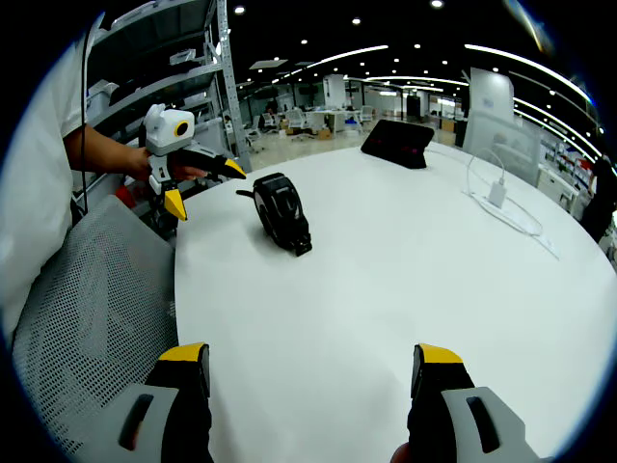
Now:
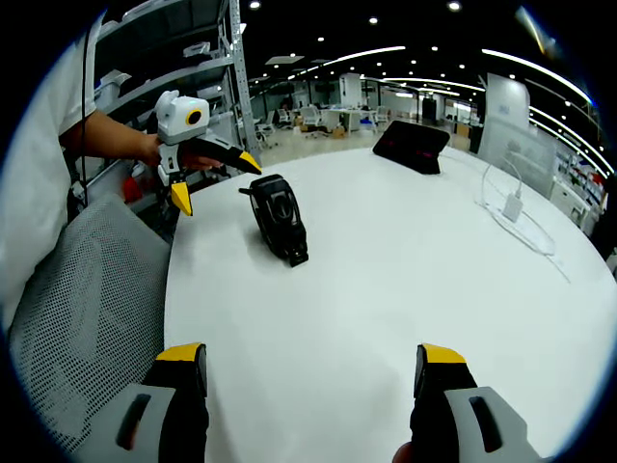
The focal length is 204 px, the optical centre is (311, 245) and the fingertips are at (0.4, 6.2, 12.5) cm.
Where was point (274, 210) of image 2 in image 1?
[279, 205]
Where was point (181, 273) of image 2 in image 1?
[188, 271]
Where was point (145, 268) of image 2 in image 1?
[150, 269]
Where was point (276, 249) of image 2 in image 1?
[281, 241]
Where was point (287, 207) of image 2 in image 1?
[292, 201]
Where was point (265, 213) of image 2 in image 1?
[271, 208]
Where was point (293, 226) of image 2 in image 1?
[296, 219]
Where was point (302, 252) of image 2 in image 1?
[306, 242]
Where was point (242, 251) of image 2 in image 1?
[246, 246]
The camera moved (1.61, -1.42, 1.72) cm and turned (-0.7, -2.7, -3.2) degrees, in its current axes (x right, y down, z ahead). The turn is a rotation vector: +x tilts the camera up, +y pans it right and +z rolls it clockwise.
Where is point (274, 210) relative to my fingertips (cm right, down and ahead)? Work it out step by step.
In image 1: (279, 205)
Lens distortion: small
With the camera's turn undone = (279, 205) rotated by (0.7, 2.7, 3.2) degrees = (291, 201)
Disparity in x = 291 − 274 = 17 px
Pixels from centre = 291 − 311 = -20 px
Depth = (focal length × move right − pixels from centre × move ahead) ÷ disparity = (204 × 1.61 − (-20) × 1.72) ÷ 17 = (328.44 − (-34.4)) ÷ 17 = 362.84 ÷ 17 = 21.3 cm
Right of the camera = (x − centre x) × depth ÷ focal length = (274 − 311) × 21.3 ÷ 204 = -3.9 cm
Down from the camera = (y − centre y) × depth ÷ focal length = (210 − 245) × 21.3 ÷ 204 = -3.7 cm
From the fingertips = (right, down, depth) − fingertips = (-3.9, -3.7, 21.3) − (0.4, 6.2, 12.5) = (-4.3, -9.9, 8.8) cm
Between the fingers? no
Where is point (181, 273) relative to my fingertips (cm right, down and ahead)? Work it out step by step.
In image 1: (188, 271)
Lens distortion: too large to triangulate
Estimated depth ≈ 23.4 cm
Right of the camera ≈ -17.6 cm
Down from the camera ≈ 3.7 cm
From the fingertips = (right, down, depth) − fingertips = (-17.6, 3.7, 23.4) − (0.4, 6.2, 12.5) = (-18.0, -2.5, 10.9) cm
Between the fingers? no
